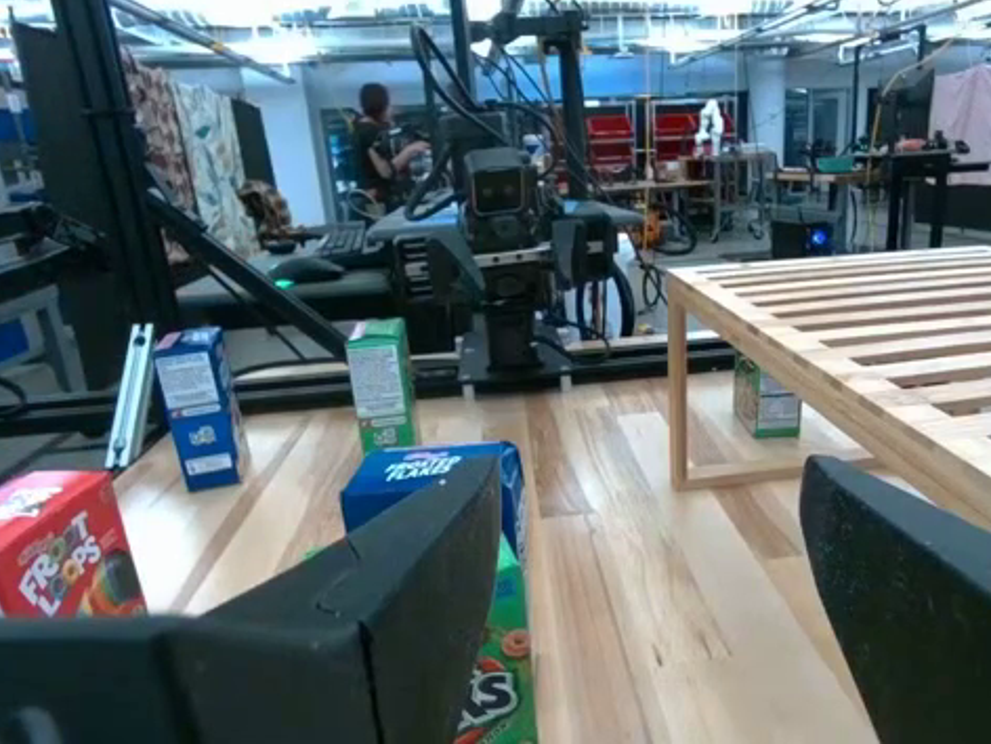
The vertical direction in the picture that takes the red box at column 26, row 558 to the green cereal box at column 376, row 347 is up.
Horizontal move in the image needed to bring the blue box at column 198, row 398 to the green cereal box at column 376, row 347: right.
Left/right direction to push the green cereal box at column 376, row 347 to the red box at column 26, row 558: left.
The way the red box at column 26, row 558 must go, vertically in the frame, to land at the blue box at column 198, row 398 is up.
